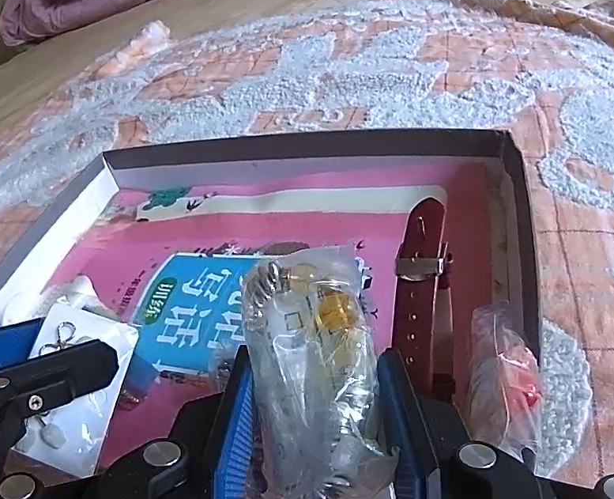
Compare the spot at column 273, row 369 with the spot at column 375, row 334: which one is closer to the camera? spot at column 273, row 369
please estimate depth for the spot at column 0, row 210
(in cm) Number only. 41.2
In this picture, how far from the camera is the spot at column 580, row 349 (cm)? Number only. 18.4
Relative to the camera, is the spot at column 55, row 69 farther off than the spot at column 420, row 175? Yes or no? Yes
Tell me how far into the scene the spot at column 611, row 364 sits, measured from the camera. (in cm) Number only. 17.3
